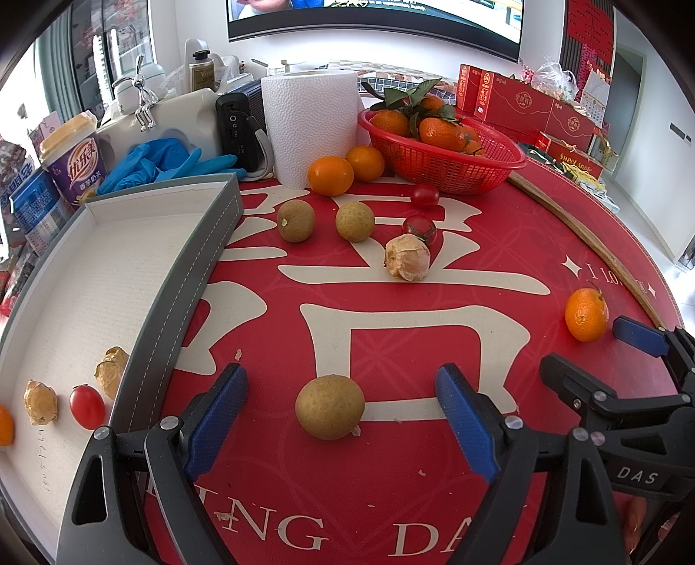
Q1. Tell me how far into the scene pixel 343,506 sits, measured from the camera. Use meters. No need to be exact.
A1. Depth: 0.08 m.

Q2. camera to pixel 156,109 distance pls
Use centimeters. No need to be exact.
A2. Looks like 16 cm.

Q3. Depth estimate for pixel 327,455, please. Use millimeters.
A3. It's roughly 97 mm from the lens.

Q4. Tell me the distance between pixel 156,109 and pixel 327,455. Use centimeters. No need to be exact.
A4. About 30 cm apart.

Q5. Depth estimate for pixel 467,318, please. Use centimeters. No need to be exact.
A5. Approximately 14 cm.

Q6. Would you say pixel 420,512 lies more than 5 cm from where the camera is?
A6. Yes.

